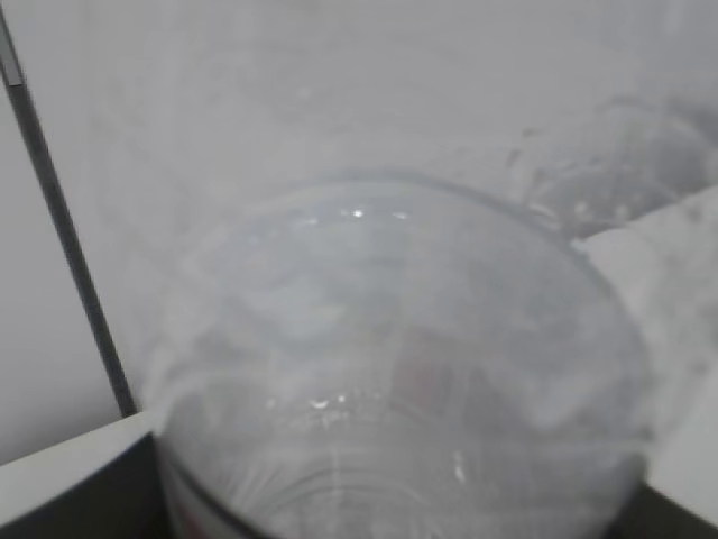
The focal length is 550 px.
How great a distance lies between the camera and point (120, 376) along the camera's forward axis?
0.936 ft

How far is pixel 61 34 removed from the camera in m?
0.21

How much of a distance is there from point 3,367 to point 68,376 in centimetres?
2.8

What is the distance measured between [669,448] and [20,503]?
0.29 m

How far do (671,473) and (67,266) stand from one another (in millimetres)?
282

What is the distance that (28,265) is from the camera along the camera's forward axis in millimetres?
243

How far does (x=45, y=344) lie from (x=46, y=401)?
0.107 feet

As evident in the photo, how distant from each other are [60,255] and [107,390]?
8.0 centimetres

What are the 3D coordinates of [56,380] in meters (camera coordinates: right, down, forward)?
(-0.147, 0.063, 0.271)

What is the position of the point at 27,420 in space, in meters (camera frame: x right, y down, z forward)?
(-0.161, 0.082, 0.271)

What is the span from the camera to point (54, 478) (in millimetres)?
248

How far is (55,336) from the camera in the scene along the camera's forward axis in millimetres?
261

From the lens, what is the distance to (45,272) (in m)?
0.25

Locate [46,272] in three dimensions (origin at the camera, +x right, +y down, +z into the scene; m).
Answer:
(-0.139, 0.009, 0.247)

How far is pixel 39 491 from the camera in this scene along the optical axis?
0.797 ft

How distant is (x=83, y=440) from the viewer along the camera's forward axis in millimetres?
268

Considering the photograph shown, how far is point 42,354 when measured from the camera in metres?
0.26

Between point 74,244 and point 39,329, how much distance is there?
0.04 m
